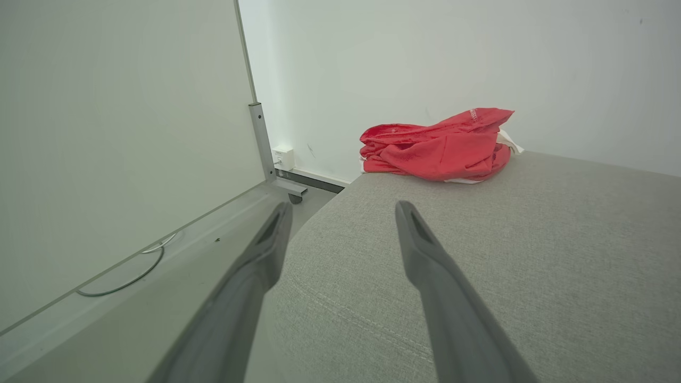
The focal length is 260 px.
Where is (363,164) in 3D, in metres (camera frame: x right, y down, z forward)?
(0.043, -0.081, 0.525)

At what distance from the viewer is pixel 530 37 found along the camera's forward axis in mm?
551

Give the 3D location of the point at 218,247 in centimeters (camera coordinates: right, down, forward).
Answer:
(-39.9, 14.1, 82.8)

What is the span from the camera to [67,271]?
22.27 inches

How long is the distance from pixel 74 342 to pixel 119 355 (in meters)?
0.143

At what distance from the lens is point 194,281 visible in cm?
70.5

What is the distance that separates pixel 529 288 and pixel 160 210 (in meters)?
0.842

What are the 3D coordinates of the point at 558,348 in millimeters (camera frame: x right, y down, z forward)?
(178, 119, 202)

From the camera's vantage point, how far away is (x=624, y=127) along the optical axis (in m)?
0.528

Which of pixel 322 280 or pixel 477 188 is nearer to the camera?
pixel 322 280

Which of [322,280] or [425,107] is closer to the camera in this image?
[322,280]

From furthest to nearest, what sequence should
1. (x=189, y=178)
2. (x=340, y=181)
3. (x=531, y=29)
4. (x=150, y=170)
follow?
(x=340, y=181) → (x=189, y=178) → (x=150, y=170) → (x=531, y=29)

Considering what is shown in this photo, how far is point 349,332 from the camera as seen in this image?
253mm

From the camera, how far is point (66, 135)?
0.517 metres

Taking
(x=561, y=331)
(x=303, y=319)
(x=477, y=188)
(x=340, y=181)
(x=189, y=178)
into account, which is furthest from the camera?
(x=340, y=181)

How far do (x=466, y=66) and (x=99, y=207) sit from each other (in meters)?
0.971

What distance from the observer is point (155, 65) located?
627 millimetres

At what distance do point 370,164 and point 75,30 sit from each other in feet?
2.196

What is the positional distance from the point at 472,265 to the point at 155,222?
797mm

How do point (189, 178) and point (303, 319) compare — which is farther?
point (189, 178)

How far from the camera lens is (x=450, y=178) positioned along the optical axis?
1.222ft

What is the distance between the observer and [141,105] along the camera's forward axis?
24.47 inches

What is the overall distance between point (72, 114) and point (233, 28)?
495mm
